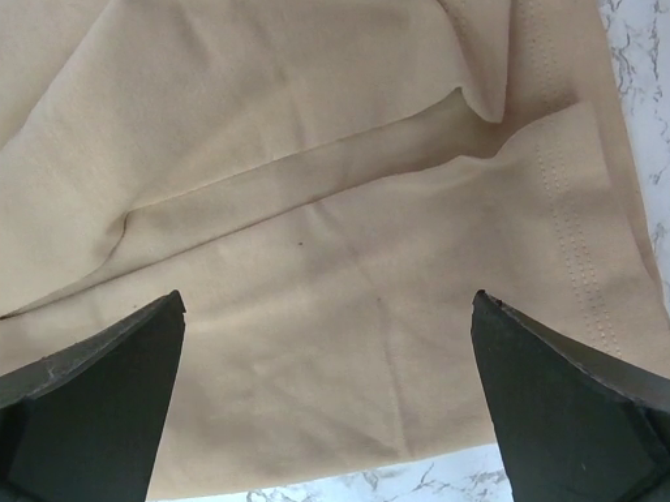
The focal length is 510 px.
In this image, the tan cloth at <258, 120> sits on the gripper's left.
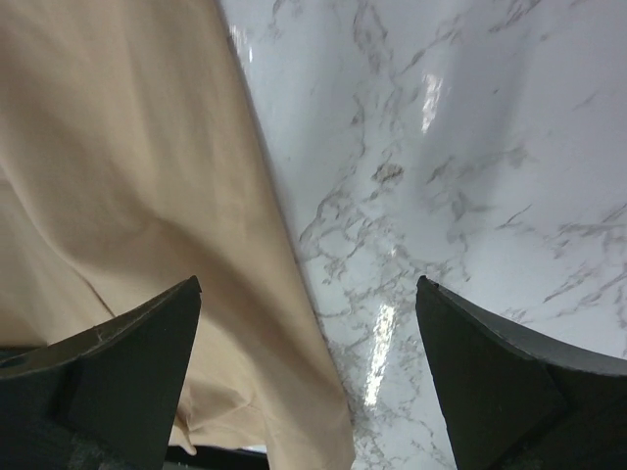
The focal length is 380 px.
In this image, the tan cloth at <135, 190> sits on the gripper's left.
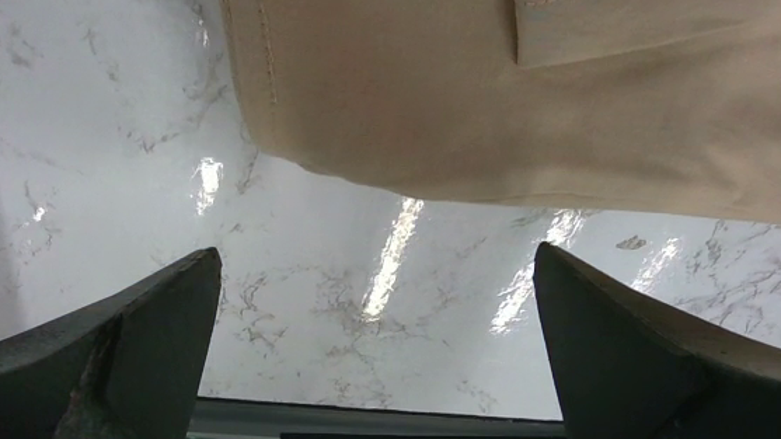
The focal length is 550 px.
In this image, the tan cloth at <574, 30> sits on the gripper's right.
